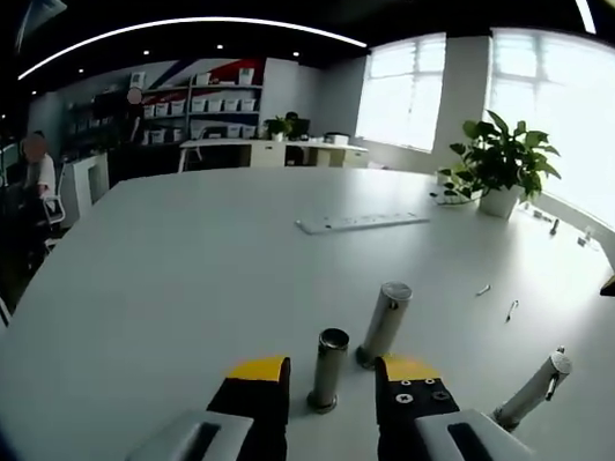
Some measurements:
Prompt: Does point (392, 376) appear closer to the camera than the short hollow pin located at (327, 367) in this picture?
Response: Yes

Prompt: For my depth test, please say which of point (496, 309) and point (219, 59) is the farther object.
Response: Point (219, 59)

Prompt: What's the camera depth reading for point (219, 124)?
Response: ~14.7 ft

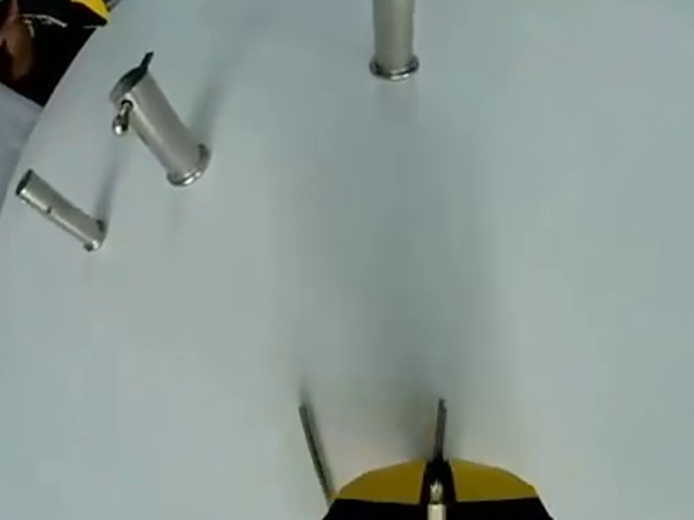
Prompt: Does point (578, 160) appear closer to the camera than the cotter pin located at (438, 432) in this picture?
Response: No

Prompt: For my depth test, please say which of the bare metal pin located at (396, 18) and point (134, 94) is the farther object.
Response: The bare metal pin located at (396, 18)

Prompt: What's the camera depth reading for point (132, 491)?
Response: ~0.4 ft

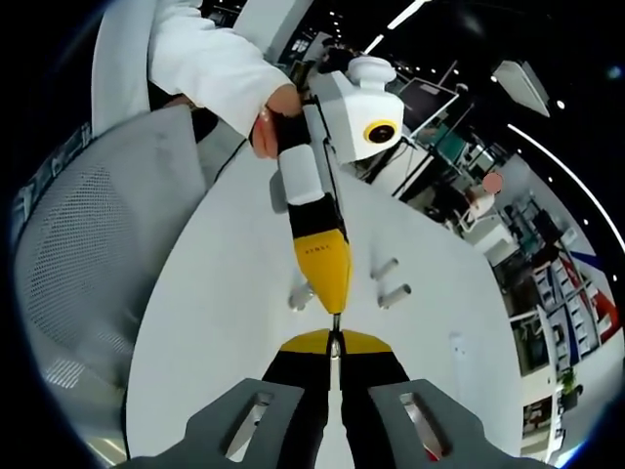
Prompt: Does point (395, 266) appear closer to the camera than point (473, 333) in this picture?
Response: Yes

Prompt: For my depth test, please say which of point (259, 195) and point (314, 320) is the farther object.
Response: Point (259, 195)

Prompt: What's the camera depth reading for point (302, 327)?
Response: ~0.9 ft

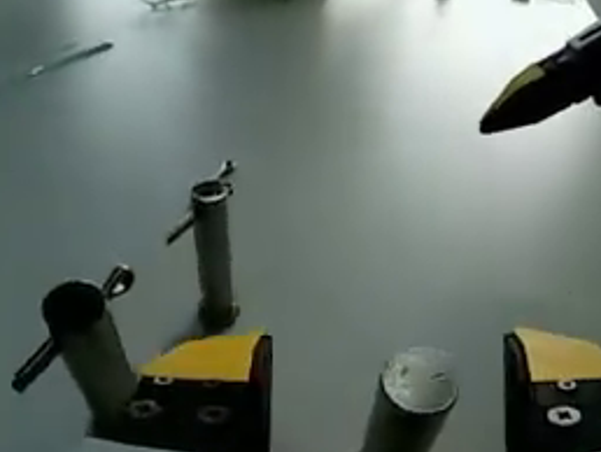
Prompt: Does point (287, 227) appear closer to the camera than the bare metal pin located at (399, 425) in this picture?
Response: No

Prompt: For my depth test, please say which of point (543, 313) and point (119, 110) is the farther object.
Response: Point (119, 110)

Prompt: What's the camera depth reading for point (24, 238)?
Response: ~0.8 ft

